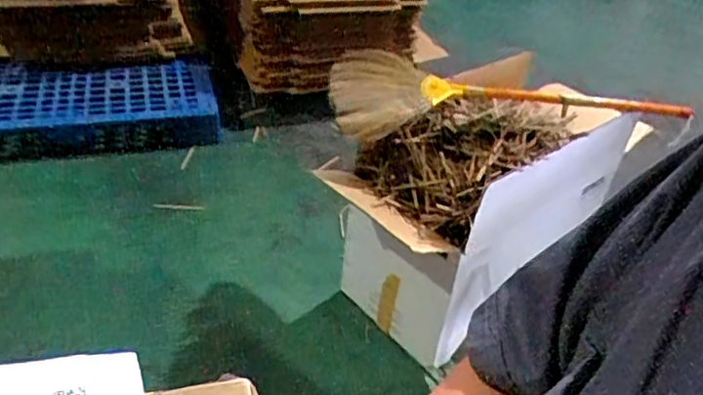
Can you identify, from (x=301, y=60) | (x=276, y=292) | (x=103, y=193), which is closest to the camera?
(x=276, y=292)

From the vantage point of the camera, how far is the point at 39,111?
7.342ft

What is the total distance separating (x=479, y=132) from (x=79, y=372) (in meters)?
1.28

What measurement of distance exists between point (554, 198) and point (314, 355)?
0.76m

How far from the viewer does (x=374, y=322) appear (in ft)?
5.65

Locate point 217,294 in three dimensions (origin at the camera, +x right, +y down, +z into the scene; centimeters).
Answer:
(-38.6, 27.9, 172.7)

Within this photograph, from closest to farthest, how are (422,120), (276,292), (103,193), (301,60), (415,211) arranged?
(415,211) < (422,120) < (276,292) < (103,193) < (301,60)

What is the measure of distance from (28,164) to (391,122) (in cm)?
149.3

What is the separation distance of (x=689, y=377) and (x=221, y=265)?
1.73 m

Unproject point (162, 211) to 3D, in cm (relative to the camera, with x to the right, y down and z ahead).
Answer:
(-59.4, 4.5, 188.9)

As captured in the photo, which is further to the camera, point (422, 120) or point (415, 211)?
point (422, 120)

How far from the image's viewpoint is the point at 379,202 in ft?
4.69

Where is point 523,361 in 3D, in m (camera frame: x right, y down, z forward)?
(0.110, 0.105, 0.385)

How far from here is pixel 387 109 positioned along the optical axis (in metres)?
1.53

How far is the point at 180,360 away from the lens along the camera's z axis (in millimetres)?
1715

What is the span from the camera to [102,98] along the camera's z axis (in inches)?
92.17

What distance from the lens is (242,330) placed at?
178.2cm

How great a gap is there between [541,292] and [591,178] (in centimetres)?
137.5

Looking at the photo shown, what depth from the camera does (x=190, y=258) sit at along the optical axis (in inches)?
71.01

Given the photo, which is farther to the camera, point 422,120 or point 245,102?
point 245,102

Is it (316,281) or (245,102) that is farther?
(245,102)

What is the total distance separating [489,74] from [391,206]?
69.3 centimetres

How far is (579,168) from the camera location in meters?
1.56
